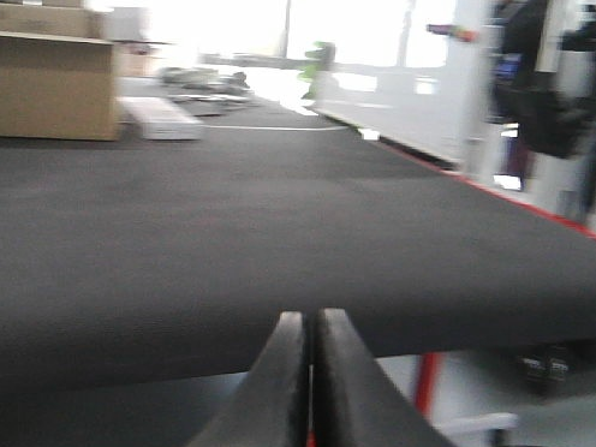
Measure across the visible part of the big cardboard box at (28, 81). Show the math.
True span ≈ 23.5 cm
Endpoints: (26, 136), (30, 36)
Apparent span = √((30 − 26)² + (136 − 36)²) = 100 px
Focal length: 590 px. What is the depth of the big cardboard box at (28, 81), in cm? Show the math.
Depth = focal length × true span ÷ apparent span = 590 × 23.5 ÷ 100 = 138.7 cm
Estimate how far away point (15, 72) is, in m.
1.388
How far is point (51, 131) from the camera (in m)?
1.452
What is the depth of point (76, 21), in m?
1.422
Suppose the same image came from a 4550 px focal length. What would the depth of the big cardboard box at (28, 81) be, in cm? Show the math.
Depth = focal length × true span ÷ apparent span = 4550 × 23.5 ÷ 100 = 1069.2 cm
